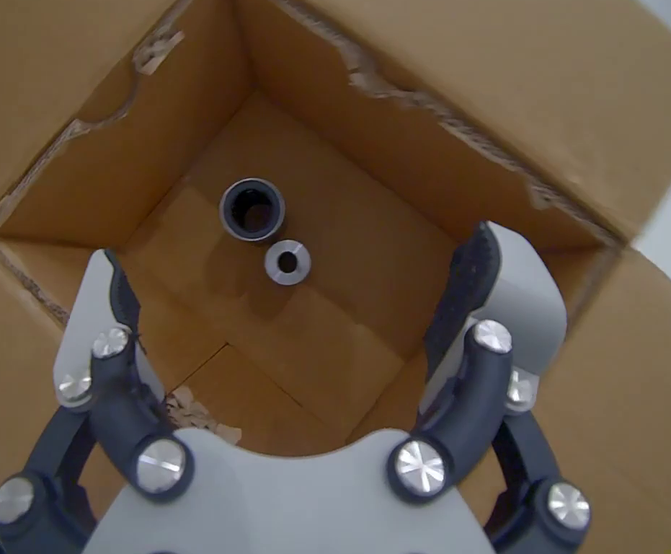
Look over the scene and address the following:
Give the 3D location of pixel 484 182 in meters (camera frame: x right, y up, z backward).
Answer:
(0.096, 0.061, -0.224)

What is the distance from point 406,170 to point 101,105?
0.739 ft

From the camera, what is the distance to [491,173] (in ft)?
0.69

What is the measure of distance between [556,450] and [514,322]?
0.16 metres

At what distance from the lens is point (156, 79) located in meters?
0.20

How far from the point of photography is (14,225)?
18.6cm

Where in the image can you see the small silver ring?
(288, 262)

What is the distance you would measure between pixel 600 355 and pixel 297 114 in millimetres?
304

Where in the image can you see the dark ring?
(252, 210)

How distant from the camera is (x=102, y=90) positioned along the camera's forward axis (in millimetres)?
180

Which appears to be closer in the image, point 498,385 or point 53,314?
point 498,385

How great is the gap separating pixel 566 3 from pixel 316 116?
19.8cm

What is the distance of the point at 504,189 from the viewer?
0.706 ft

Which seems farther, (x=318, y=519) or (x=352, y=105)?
(x=352, y=105)

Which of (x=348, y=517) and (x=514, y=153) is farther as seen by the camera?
(x=514, y=153)

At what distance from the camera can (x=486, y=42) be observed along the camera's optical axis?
0.598 ft

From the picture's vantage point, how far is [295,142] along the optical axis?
333 millimetres

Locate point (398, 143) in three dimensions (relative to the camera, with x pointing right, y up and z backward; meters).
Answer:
(0.046, 0.098, -0.250)

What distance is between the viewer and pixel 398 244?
1.120ft
